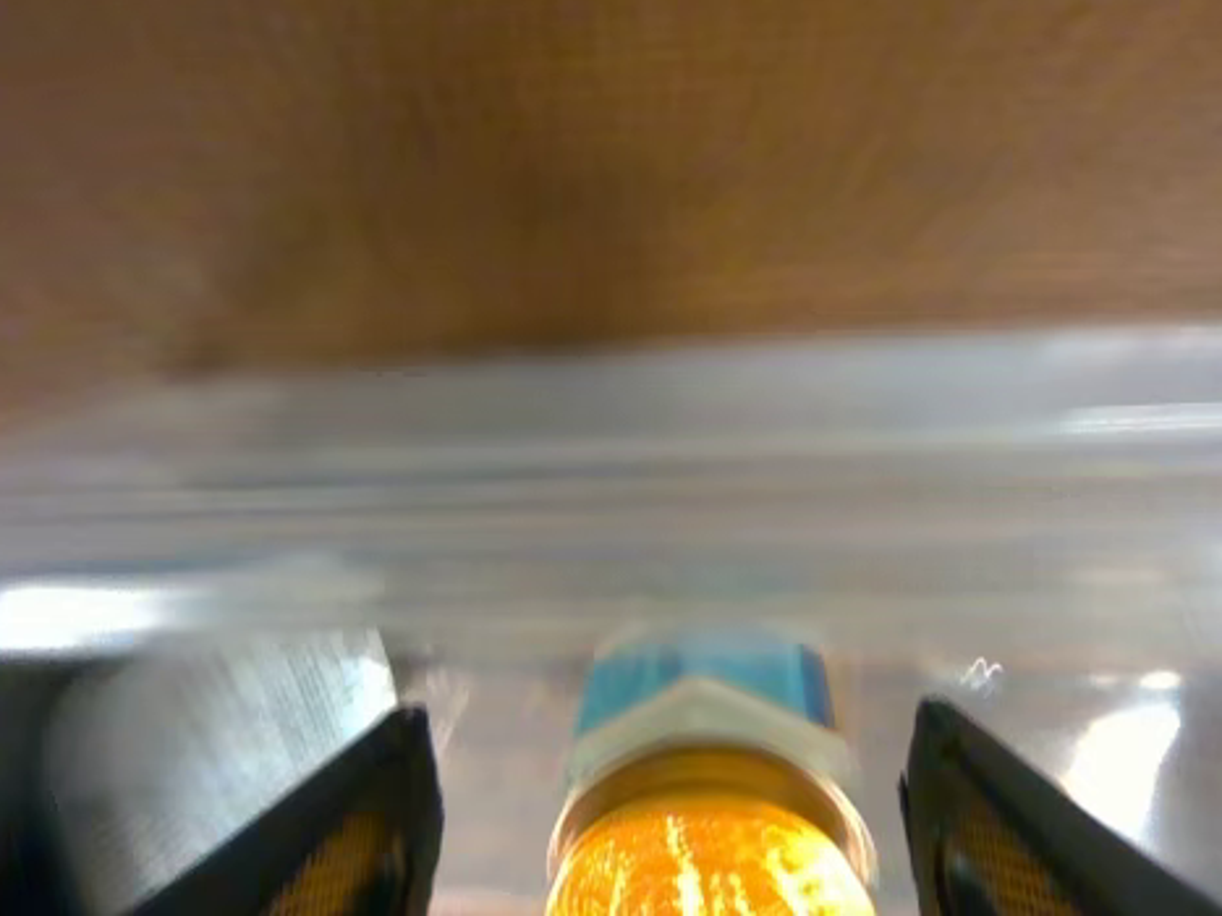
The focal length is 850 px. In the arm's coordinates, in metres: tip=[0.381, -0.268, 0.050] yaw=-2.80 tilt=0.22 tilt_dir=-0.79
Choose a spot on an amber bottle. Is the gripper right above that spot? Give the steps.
Amber bottle: at (705, 810)
Going straight down, the gripper lands at: (705, 560)
Error right in the image: about 0.003 m
Error up in the image: about -0.009 m
Image right, in the arm's axes = (cos(yaw), sin(yaw)) = (cos(-2.80), sin(-2.80)) = (-0.942, -0.335)
Image up, in the arm's axes = (-sin(yaw), cos(yaw)) = (0.335, -0.942)
Move = error right * image right + error up * image up = 0.003 * (-0.942, -0.335) + (-0.009) * (0.335, -0.942) = (-0.006, 0.007) m
Goal = tip + move = (0.381, -0.268) + (-0.006, 0.007) = (0.375, -0.261) m
Distance to move = sqrt((-0.006)^2 + 0.007^2) = 0.009 m
Lined up (within 0.02 m)? 0.009 < 0.02, so yes
